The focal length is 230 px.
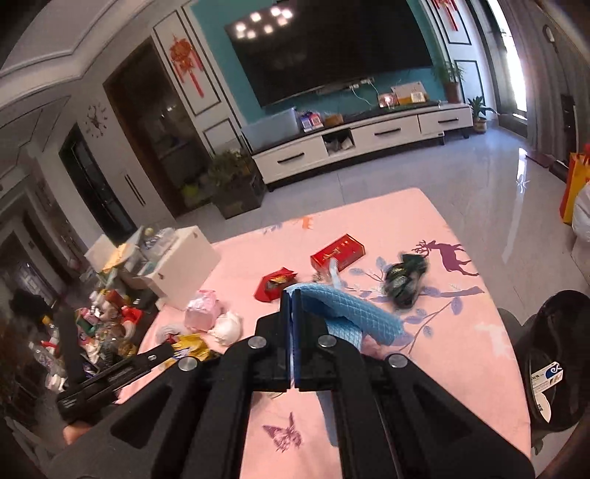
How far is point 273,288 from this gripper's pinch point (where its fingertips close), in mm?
271

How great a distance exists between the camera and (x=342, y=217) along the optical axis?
1.767 feet

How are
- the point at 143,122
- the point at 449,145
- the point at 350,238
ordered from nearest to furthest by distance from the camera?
the point at 350,238
the point at 449,145
the point at 143,122

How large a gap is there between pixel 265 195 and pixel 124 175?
212.4cm

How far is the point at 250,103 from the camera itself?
182.3cm

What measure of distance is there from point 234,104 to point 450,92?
208.4 centimetres

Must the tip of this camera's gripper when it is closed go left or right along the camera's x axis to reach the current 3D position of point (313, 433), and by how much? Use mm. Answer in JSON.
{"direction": "right", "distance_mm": 25}

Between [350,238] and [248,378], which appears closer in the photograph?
[248,378]

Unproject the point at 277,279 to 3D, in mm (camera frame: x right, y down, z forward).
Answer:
(-26, 67, 387)

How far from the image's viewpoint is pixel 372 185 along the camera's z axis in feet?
4.799

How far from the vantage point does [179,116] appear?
2.159 meters

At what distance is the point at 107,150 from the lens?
7.057ft

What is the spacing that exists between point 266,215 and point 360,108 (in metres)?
1.280

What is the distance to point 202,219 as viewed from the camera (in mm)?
2299

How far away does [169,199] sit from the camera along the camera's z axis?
8.922ft

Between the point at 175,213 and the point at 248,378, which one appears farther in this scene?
the point at 175,213

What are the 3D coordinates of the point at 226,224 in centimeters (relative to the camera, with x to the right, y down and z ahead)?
(-56.3, -13.3, 191.0)

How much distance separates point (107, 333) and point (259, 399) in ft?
1.628

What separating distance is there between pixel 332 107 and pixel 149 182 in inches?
91.69

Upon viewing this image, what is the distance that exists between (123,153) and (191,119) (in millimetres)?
1192

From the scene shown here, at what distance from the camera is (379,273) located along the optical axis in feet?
1.210

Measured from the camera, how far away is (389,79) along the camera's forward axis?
1.527 m

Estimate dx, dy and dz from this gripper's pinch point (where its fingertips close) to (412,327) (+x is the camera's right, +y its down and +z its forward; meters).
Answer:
(0.166, 0.085, 0.139)

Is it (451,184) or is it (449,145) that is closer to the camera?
(451,184)

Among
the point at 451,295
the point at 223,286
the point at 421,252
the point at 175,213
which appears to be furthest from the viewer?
the point at 175,213

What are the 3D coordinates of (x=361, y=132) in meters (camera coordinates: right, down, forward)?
(0.562, -0.869, 1.638)

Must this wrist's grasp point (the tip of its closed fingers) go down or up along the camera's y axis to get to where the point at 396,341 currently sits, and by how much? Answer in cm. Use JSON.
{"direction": "down", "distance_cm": 10.1}
